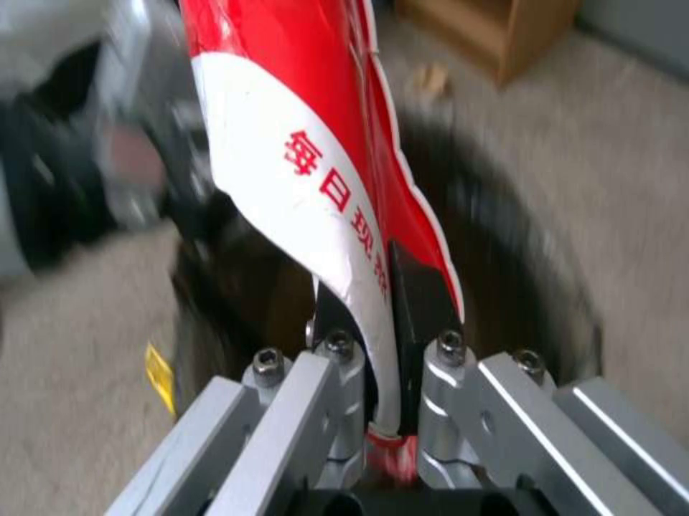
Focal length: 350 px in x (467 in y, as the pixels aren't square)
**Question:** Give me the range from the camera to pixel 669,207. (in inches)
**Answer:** 26.4 inches

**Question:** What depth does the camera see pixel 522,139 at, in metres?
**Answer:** 0.797 metres

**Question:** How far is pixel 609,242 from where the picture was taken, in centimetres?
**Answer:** 65.8 centimetres

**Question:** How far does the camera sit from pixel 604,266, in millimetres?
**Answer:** 639 millimetres

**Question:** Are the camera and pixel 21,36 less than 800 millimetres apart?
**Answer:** Yes

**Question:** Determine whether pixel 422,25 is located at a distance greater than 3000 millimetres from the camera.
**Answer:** No

